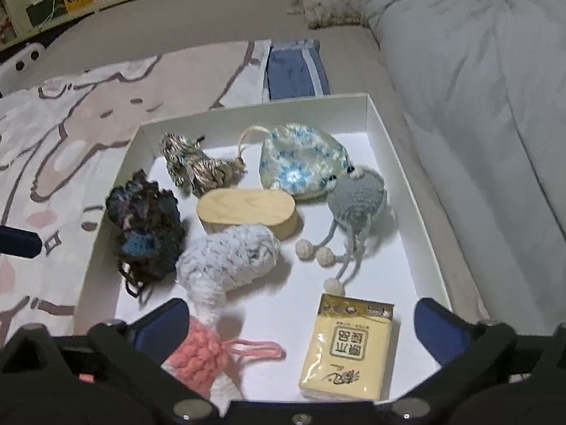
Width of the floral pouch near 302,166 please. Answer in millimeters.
91 mm
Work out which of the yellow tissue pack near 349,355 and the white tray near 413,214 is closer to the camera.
the yellow tissue pack
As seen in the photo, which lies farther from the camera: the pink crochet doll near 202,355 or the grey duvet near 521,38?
the grey duvet
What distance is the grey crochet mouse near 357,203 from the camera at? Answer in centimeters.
29.9 cm
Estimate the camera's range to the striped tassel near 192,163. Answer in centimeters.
35.6 cm
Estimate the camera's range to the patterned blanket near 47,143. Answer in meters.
0.475 m
